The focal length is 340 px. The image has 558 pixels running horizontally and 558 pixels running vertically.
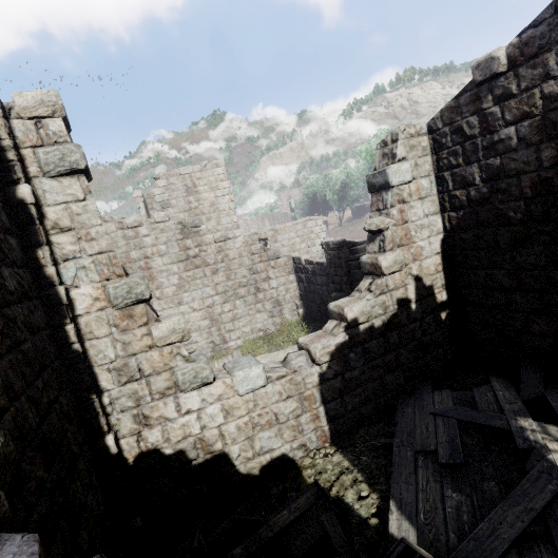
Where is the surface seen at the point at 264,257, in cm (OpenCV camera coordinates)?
(-78, -103, 1676)

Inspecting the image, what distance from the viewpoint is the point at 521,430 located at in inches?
241

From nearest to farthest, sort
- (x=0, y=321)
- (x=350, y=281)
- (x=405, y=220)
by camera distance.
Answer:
(x=0, y=321) → (x=405, y=220) → (x=350, y=281)

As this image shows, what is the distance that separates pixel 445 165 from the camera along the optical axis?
27.1 feet

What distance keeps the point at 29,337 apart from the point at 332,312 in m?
6.05

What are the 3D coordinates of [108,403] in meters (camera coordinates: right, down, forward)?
(-3.07, 2.23, 5.79)

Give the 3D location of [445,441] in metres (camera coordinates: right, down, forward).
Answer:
(3.04, 2.99, 6.34)

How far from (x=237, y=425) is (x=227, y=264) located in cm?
1009

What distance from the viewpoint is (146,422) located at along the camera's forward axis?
6.04 metres

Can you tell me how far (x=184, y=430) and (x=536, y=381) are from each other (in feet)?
23.7

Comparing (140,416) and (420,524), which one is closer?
(420,524)

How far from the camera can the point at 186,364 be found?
6301 millimetres

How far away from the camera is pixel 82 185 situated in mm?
5603

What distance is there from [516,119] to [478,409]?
5.68 metres

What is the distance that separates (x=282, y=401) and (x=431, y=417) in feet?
10.2

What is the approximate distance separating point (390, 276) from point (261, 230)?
15.0 metres

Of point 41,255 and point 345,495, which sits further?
point 345,495

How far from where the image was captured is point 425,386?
8.41 metres

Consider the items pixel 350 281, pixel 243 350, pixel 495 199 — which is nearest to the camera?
pixel 495 199

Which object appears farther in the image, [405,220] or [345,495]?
[405,220]

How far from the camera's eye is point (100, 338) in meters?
5.73

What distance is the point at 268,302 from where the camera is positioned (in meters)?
16.9

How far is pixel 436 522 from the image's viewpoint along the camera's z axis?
16.4 feet
